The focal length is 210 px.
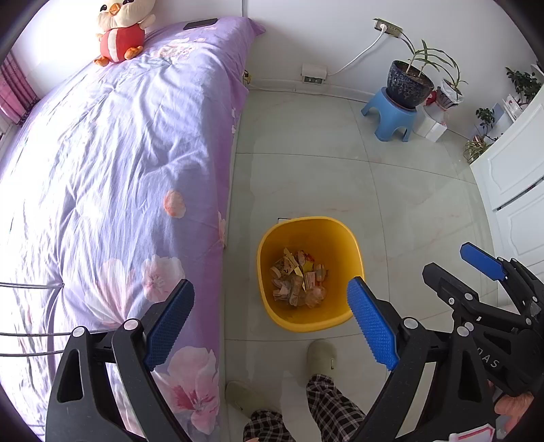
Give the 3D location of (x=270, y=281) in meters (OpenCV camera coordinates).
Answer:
(-0.001, 0.161, 0.571)

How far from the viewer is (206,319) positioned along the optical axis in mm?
300

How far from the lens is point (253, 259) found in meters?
0.761

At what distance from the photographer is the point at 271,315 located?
0.350 metres

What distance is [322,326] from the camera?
0.346 metres

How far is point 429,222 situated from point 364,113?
2.418 feet

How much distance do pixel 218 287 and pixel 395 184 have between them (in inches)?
37.58

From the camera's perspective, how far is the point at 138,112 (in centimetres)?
38.9

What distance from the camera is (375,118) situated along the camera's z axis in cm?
106.5

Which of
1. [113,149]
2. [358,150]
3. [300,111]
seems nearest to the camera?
[113,149]

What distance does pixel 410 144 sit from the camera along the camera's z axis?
3.307 ft

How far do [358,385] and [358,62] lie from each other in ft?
5.214

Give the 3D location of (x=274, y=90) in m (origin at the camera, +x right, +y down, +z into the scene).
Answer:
(0.024, -0.814, 1.094)

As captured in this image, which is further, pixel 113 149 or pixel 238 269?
pixel 238 269

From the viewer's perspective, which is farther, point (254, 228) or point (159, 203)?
point (254, 228)

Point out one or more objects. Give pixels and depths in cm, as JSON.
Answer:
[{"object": "yellow trash bin", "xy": [354, 269], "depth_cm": 41.8}, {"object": "purple floral cover", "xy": [119, 153], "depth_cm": 33.5}]

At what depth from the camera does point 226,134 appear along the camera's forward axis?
1.445ft

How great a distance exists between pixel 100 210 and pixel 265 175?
2.240 ft
